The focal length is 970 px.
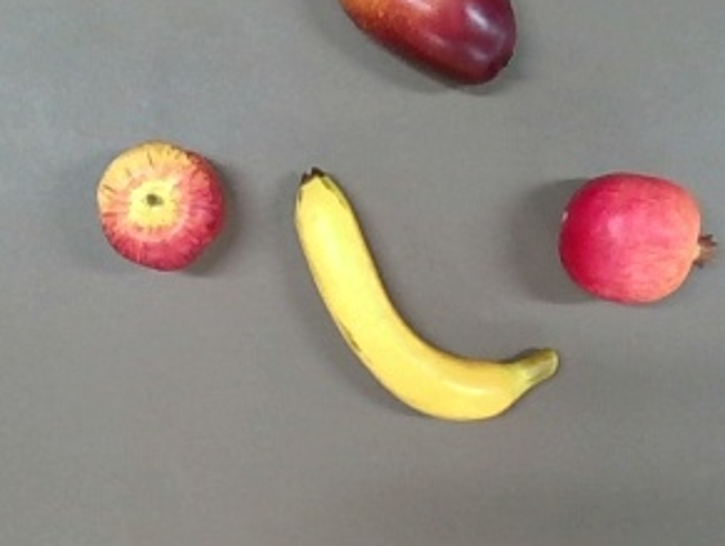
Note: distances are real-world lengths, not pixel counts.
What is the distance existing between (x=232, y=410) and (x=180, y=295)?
0.261 feet

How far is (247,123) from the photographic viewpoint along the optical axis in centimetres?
60.1

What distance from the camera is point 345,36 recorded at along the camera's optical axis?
60.0cm

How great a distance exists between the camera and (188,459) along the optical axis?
24.04 inches

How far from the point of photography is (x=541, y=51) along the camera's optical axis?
1.981ft

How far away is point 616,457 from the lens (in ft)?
2.035

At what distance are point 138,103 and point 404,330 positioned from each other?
21.2 centimetres

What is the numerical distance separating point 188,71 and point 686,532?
17.00 inches

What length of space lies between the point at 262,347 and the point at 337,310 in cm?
6.4

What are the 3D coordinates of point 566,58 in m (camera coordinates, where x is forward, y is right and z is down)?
(0.604, 0.122, -0.127)

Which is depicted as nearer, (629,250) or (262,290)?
(629,250)

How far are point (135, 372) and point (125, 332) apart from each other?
26 millimetres

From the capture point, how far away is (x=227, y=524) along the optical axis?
0.614 metres

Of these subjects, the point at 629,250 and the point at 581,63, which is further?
the point at 581,63

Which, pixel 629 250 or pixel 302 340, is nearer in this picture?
pixel 629 250

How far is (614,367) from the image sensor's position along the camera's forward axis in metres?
0.617

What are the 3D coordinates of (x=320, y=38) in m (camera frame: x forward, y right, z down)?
(0.600, -0.026, -0.138)

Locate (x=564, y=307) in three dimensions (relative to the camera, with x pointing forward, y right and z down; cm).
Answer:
(61.4, 12.6, 2.3)

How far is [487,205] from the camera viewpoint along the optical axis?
1.997 ft

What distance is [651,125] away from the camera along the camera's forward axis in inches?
23.96

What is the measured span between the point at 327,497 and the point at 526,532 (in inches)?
5.23
